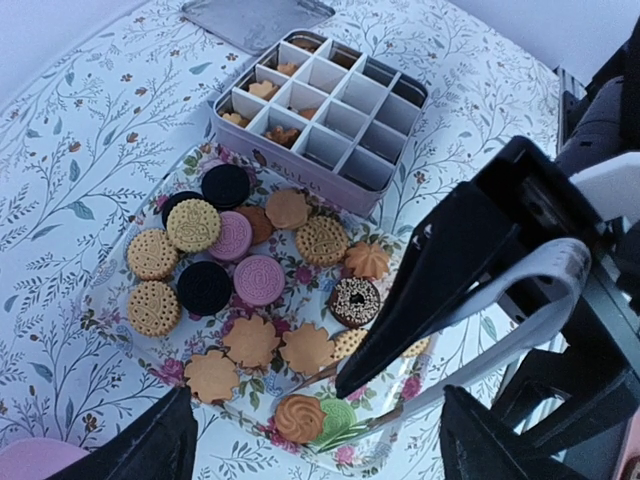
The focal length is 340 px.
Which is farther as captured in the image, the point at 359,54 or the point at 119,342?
the point at 359,54

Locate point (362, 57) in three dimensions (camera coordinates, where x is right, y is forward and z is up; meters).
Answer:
(0.053, 0.357, 0.206)

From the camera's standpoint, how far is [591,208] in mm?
90

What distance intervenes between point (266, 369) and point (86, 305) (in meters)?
0.17

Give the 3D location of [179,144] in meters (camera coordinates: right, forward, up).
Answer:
(-0.147, 0.336, 0.097)

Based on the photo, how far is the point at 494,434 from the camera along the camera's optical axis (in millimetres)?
63

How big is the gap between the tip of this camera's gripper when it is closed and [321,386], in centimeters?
18.9

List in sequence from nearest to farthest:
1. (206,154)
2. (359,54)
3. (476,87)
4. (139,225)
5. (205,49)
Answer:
(139,225) < (206,154) < (359,54) < (205,49) < (476,87)

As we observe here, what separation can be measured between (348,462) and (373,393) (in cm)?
6.5

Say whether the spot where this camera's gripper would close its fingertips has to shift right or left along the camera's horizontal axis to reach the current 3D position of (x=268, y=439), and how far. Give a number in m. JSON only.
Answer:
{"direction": "left", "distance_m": 0.038}

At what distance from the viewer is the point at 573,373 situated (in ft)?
0.33

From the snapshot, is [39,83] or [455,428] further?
[39,83]

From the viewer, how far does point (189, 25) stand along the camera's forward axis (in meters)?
0.42

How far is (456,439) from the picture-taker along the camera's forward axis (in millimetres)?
79

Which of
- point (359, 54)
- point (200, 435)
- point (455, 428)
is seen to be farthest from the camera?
point (359, 54)

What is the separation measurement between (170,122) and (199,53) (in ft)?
0.42

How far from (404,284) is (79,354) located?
282 millimetres

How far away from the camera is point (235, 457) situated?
23.5 cm

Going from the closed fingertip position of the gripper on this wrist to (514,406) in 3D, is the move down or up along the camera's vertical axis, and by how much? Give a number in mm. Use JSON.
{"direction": "down", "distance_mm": 23}

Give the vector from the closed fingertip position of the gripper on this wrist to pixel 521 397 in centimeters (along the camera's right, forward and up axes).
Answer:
(9.1, 2.8, -2.0)

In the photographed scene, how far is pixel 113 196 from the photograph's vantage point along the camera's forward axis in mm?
301

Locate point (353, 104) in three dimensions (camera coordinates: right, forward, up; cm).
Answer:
(4.1, 36.2, 14.7)

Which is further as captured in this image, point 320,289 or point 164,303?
point 320,289

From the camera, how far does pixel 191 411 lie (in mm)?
90

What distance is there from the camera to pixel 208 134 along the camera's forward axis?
347 millimetres

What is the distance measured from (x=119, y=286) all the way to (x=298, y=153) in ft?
0.67

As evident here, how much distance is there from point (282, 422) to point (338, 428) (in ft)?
0.15
